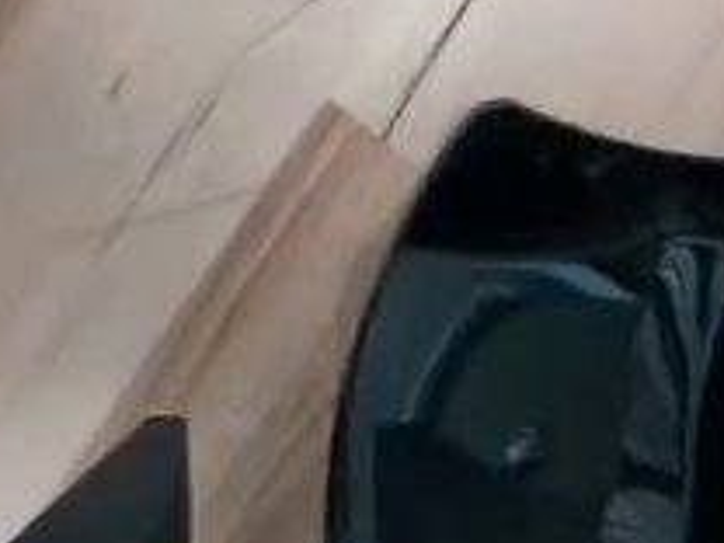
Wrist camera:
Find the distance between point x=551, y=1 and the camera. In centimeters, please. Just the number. 14.5
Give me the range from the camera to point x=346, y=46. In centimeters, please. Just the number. 13.4
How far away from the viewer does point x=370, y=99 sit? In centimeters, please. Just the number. 13.7
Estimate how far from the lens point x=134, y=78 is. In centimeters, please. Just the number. 12.3
